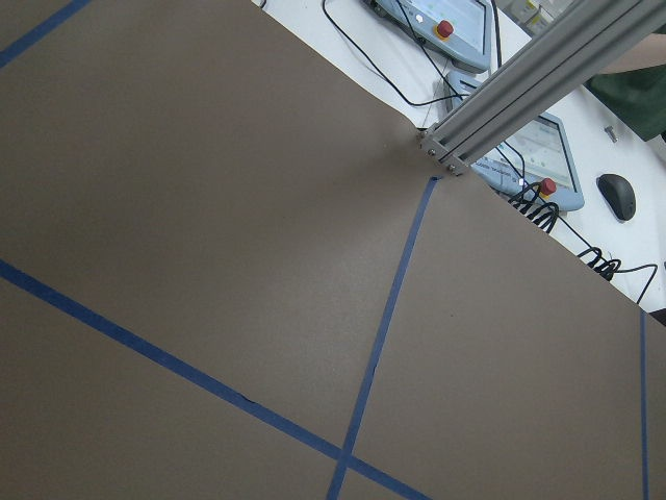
Q1. Longest visible extent of the mouse?
A1. 10.1 centimetres

Q2. Before I do anything, I need to know how wide the mouse is.
A2. 5.6 centimetres

Q3. Estimate the distance from the camera to the mouse.
A3. 100.2 centimetres

